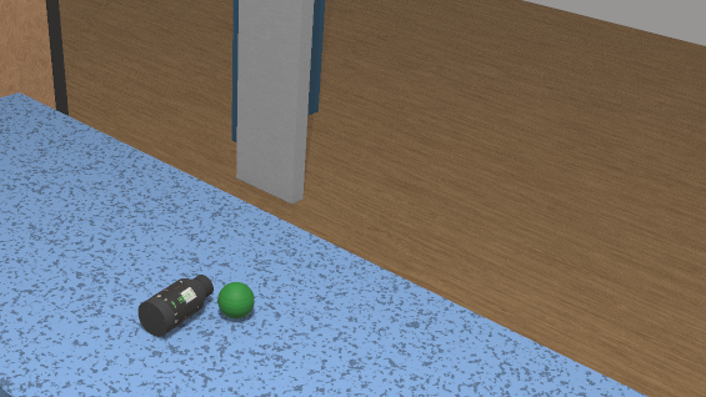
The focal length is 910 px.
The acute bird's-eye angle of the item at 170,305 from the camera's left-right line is 58°.
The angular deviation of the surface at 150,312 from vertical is 1°.
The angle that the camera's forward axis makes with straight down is 63°.
